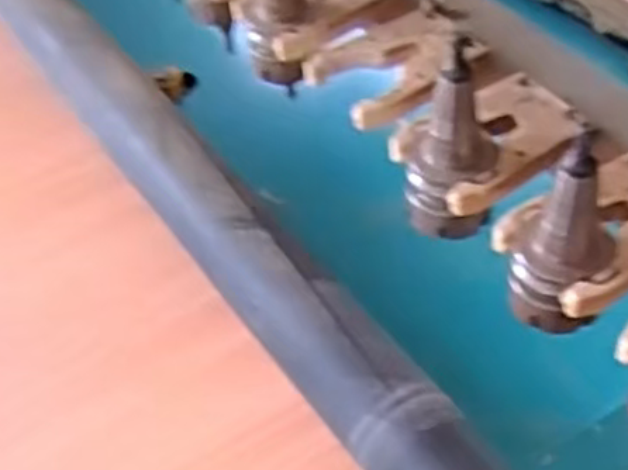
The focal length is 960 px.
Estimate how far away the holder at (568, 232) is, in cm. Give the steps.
Edge pixels: (593, 132), (522, 322)
Physical size ≈ 9.8 cm
Size in the image = √((593 − 522)² + (322 − 132)²) = 203 px
Distance = focal length × physical size ÷ size in the image = 960 × 9.8 ÷ 203 = 46.3 cm
